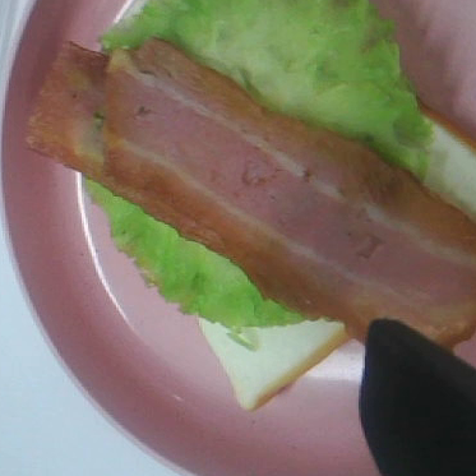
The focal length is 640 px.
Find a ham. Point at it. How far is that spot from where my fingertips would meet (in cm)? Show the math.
Where the fingertips would meet: pixel (145, 376), depth ≈ 12.0 cm
Ham: pixel (332, 230), depth ≈ 17.8 cm
Forward = object depth - fingertip depth = 17.8 - 12.0 = 5.8 cm
Right of the fingertips ≈ 5.2 cm
Down from the fingertips ≈ -2.6 cm
Total distance = sqrt(forward^2 + right^2 + down^2) = sqrt(5.8^2 + 5.2^2 + (-2.6)^2) = 8.2 cm
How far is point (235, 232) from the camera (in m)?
0.20
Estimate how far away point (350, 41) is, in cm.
17.5
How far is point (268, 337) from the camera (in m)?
0.20
